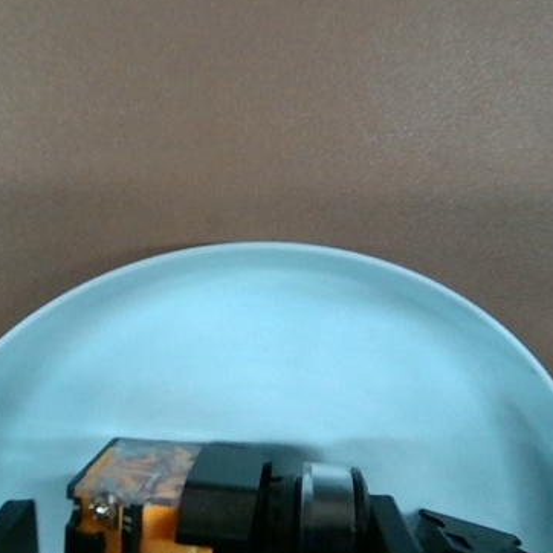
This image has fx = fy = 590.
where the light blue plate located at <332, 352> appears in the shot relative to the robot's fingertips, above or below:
above
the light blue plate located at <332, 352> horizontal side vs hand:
right
